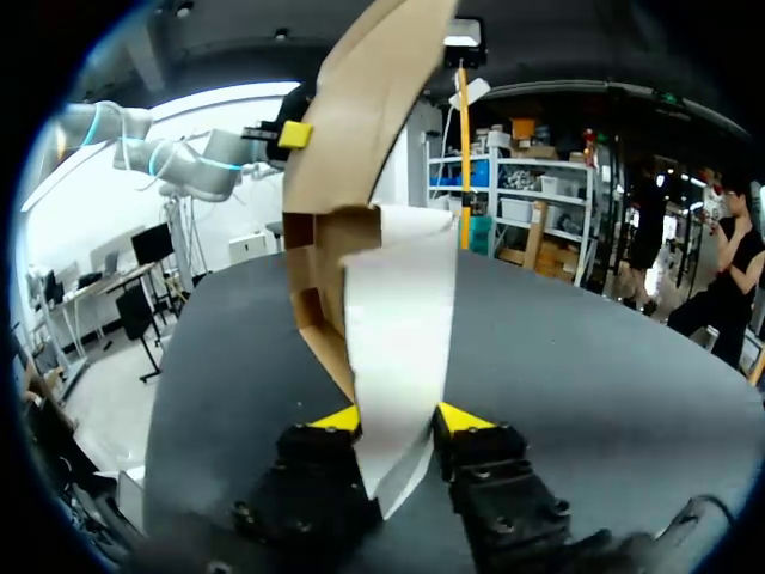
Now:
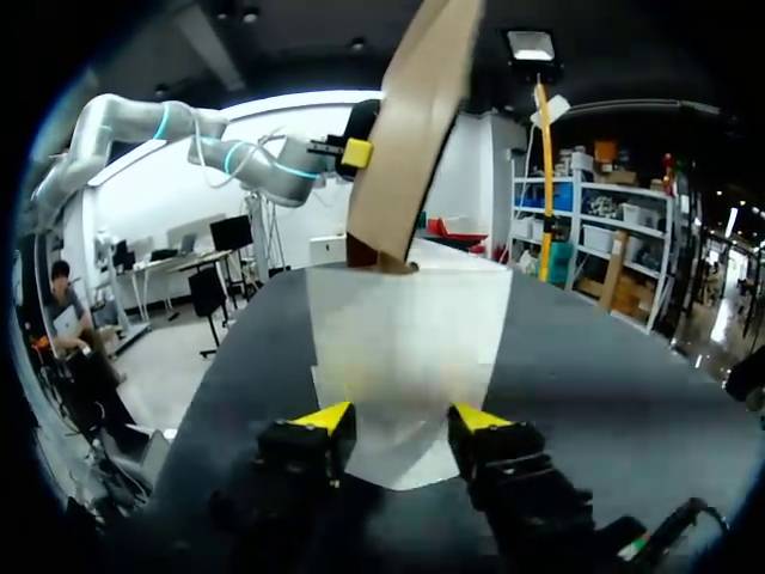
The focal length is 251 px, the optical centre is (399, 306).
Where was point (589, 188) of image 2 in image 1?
[506, 163]
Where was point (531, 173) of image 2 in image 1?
[447, 154]
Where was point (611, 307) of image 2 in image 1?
[535, 272]
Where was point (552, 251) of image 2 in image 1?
[471, 225]
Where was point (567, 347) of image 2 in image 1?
[502, 304]
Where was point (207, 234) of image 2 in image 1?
[129, 250]
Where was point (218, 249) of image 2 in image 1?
[141, 263]
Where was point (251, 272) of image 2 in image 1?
[175, 283]
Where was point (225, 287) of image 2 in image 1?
[152, 304]
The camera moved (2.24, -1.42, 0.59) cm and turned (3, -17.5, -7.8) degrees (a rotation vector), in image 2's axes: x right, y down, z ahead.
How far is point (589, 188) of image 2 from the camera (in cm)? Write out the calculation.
Match in image 1: (506, 163)
Lens distortion: too large to triangulate
Depth by eye ≈ 186.9 cm
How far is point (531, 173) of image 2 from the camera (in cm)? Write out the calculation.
Match in image 1: (447, 154)
Lens distortion: too large to triangulate
Depth by eye ≈ 291.6 cm
